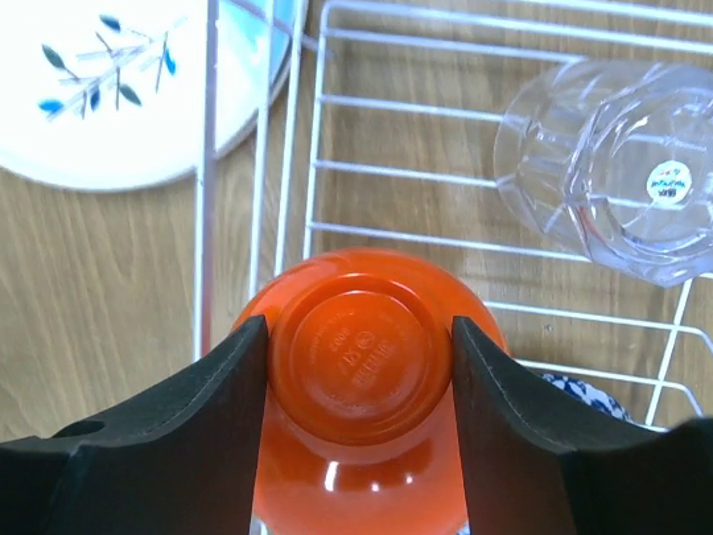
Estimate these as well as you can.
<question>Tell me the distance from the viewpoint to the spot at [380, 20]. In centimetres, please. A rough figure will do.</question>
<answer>Roughly 25 cm.</answer>
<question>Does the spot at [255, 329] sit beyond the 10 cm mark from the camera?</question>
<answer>Yes</answer>
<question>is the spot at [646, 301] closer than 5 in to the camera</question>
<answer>No</answer>
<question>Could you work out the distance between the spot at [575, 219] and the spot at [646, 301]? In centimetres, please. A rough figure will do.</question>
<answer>15 cm or so.</answer>
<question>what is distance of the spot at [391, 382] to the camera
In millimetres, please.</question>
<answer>Depth: 132 mm.</answer>
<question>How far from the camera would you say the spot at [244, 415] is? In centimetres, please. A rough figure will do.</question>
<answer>12 cm or so.</answer>
